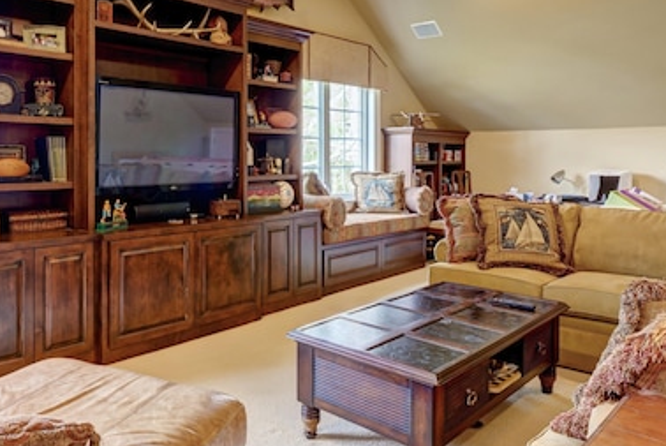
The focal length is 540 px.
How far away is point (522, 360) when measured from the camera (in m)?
2.66

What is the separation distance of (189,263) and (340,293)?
1732 mm

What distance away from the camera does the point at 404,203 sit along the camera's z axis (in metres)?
5.84

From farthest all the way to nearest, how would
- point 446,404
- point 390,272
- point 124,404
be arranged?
point 390,272
point 446,404
point 124,404

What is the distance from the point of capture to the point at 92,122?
2.89 meters

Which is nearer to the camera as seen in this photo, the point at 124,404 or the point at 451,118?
the point at 124,404

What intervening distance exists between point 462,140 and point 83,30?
5211mm

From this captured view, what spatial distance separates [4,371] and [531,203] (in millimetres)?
3289

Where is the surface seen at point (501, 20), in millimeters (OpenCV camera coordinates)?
(1596, -1970, 5314)

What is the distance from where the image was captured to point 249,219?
12.4ft

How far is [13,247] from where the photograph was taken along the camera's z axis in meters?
2.54

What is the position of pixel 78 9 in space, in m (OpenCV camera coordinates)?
(-1.47, -1.23, 2.84)

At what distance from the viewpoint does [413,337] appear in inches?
92.3

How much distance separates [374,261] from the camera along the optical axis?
205 inches

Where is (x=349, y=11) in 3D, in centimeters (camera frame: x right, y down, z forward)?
(17, -229, 571)

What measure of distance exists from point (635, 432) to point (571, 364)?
225 cm

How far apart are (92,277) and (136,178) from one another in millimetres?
682

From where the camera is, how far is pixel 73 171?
2998 mm

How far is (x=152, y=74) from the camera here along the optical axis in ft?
11.9

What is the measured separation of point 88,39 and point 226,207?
1.44 metres

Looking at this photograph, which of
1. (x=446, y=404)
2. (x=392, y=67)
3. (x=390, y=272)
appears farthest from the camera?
(x=392, y=67)

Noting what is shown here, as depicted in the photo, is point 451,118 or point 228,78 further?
point 451,118

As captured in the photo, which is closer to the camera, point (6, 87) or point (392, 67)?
point (6, 87)
